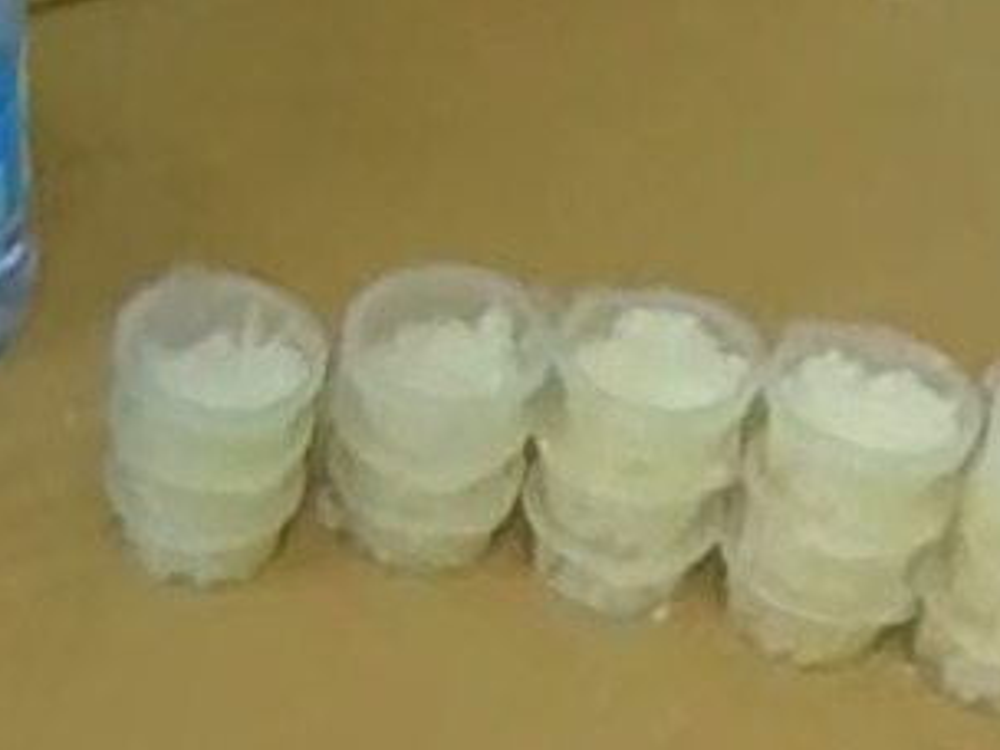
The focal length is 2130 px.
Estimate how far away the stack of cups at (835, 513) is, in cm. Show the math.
Edge pixels: (893, 330), (792, 663)
Actual size ≈ 8.8 cm
Size in pixels = √((893 − 792)² + (663 − 330)²) = 348 px
Depth = focal length × actual size / size in pixels = 2130 × 8.8 / 348 = 53.9 cm
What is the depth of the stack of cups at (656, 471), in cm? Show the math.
Edge pixels: (673, 290), (596, 612)
Actual size ≈ 8.6 cm
Size in pixels = √((673 − 596)² + (612 − 290)²) = 331 px
Depth = focal length × actual size / size in pixels = 2130 × 8.6 / 331 = 55.3 cm
